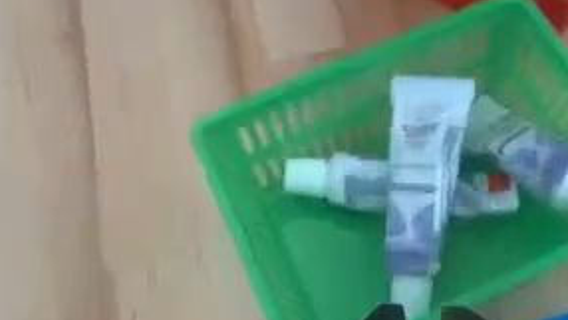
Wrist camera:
Check which of pixel (533,134) and pixel (483,92) is farther from the camera.
pixel (483,92)

Let me know the depth of pixel (451,231). (in centimetres) A rough figure will do.
28 cm

How far does pixel (465,257) lie from the point of view of this shot? (in centimetres) A rough figure will do.
27 cm

Give me the depth of pixel (191,104). (in centimetres) A rough figure will do.
34 cm

Between pixel (257,281) and pixel (219,251), what's closest to the camera?
pixel (257,281)

